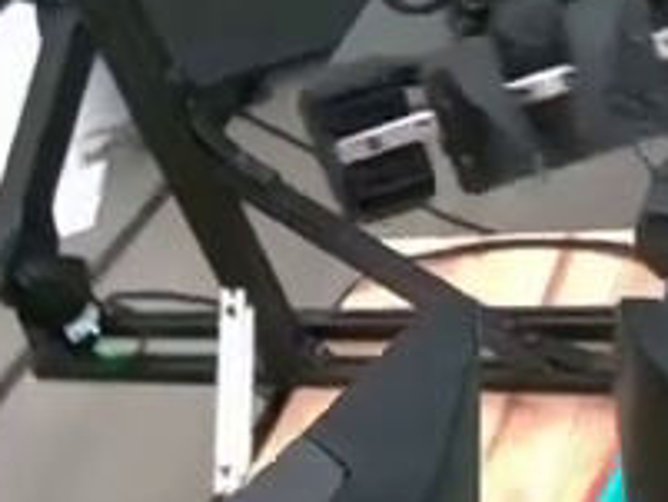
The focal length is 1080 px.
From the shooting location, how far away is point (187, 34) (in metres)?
3.307

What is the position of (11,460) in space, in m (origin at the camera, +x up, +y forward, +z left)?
(-0.449, 2.489, 0.692)

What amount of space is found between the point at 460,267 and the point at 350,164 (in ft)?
1.808

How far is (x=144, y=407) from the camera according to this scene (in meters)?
2.467

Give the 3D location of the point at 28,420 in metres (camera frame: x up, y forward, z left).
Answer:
(-0.378, 2.580, 0.683)

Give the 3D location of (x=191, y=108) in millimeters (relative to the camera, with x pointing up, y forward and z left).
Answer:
(101, 762, 97)

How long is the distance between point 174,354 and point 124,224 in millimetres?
2287

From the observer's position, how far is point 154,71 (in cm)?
74.3

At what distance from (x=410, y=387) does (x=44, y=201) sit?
884 millimetres

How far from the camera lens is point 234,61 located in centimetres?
338.0

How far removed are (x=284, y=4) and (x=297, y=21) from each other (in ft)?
0.229

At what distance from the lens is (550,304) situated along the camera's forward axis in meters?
0.872

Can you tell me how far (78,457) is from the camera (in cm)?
241.0

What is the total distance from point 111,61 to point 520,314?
35.3 cm

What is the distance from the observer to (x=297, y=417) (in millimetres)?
887

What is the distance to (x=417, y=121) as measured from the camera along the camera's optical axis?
16.23 inches

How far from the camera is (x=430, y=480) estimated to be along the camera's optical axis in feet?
0.226
